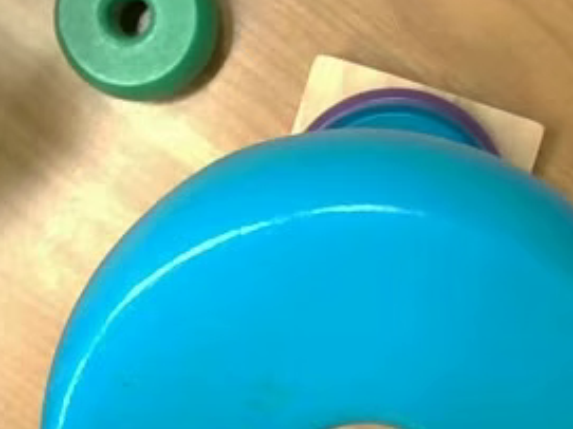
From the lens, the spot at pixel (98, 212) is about 32 cm away.
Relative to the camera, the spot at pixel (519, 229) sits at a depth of 7 cm.
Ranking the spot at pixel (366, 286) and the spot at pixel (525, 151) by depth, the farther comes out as the spot at pixel (525, 151).
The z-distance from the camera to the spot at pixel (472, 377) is 7 cm.
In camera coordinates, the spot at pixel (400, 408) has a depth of 7 cm.
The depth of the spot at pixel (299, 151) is 7 cm.
